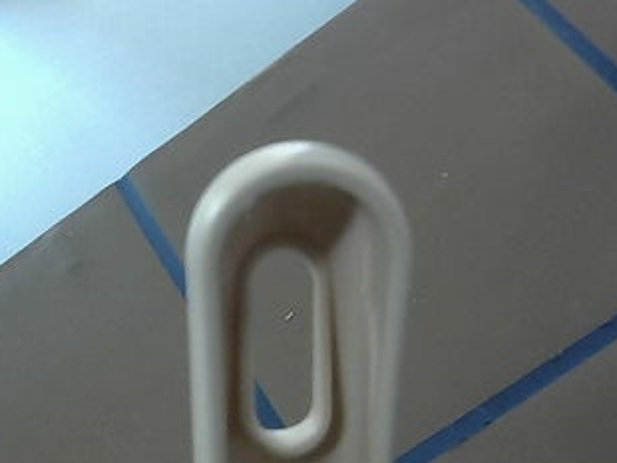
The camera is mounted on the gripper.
1. Estimate depth: the spot at pixel [62, 460]. I need it in inches. Leave out the unit.
18.9
2. Which object lies further away from the lens, the spot at pixel [130, 52] or the spot at pixel [418, 177]?
spot at pixel [130, 52]
3. Find the real distance, not the image one, between the spot at pixel [418, 177] and the spot at pixel [130, 52]. I need it in inches. Leave out the unit.
56.7
4. Between the spot at pixel [58, 134] and the spot at pixel [96, 356], which is further from where the shot was taken?
spot at pixel [58, 134]
5. What's the camera's distance to the spot at pixel [582, 48] in inches? Leave out the unit.
19.4
6. For this image, determine the depth of the spot at pixel [130, 201]. I need it in inches. Leave out the unit.
21.2
